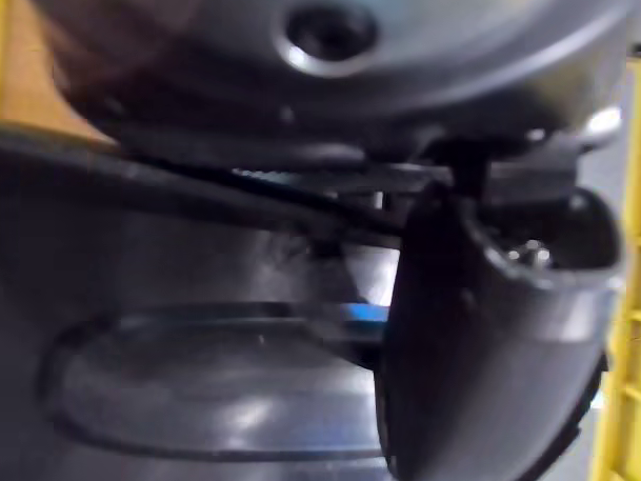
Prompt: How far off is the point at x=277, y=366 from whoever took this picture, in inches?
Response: 4.4 inches

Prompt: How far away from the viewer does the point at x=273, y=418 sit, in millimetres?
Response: 120 millimetres

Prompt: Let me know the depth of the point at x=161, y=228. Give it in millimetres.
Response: 89 millimetres

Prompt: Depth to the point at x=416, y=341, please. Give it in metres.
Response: 0.066 metres

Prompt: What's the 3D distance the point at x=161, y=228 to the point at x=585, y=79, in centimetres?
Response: 9.4 centimetres

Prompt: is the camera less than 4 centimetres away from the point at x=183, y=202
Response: no

